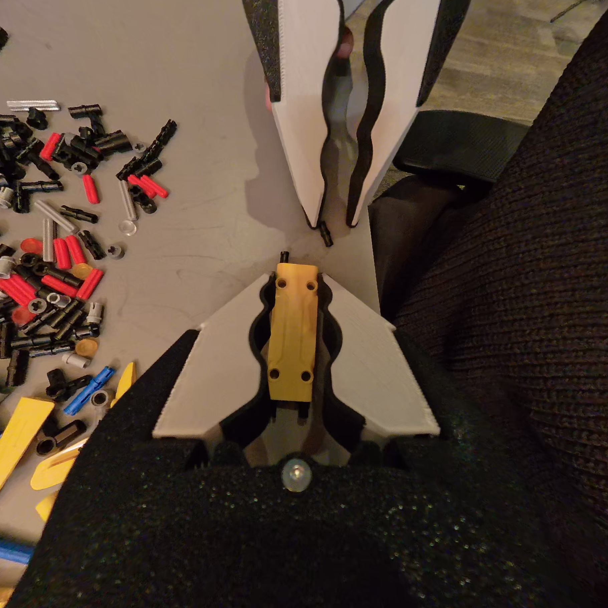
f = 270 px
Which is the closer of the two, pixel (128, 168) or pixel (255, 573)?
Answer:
pixel (255, 573)
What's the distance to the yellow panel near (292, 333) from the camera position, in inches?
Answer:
5.6 in
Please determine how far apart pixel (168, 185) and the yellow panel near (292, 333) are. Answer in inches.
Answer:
4.4 in
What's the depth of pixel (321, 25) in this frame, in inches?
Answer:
4.2 in
